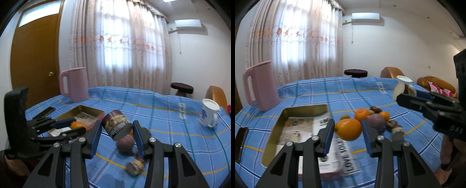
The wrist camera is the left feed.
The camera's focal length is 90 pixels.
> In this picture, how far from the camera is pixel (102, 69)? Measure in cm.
Somewhere near 117.6 centimetres.
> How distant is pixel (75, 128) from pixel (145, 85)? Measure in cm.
My estimate is 173.9 centimetres.
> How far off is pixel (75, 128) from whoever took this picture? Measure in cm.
Its depth is about 14.7 centimetres.
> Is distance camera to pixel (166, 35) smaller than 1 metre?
No
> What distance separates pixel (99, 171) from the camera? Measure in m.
0.147 metres, roughly.
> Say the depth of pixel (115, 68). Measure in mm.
The depth is 1341 millimetres.
